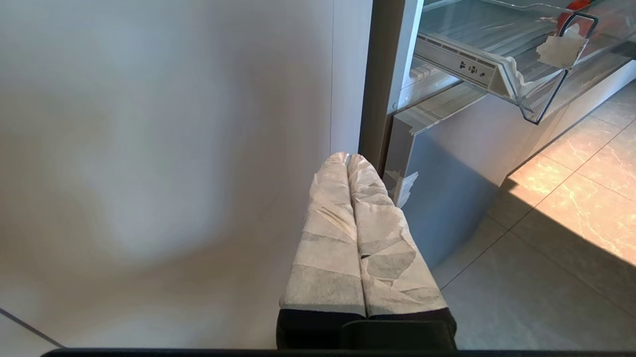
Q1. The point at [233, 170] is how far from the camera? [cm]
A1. Approx. 41.4 centimeters

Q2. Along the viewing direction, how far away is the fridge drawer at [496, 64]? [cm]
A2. Approx. 42.9 centimeters

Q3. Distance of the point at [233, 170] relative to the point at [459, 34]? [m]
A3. Approx. 0.510 meters

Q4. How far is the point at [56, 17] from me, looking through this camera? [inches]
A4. Approx. 9.2 inches

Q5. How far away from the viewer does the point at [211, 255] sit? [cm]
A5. Approx. 48.9 centimeters

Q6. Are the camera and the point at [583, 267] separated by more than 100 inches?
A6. No

